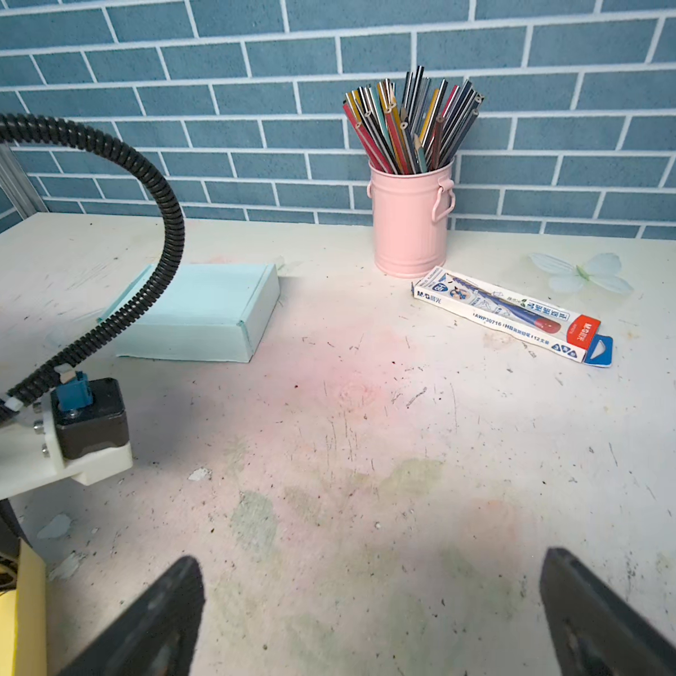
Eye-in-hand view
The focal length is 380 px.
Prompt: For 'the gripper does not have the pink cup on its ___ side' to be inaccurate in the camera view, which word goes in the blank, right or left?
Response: Right

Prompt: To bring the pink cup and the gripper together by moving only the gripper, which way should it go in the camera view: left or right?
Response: Right

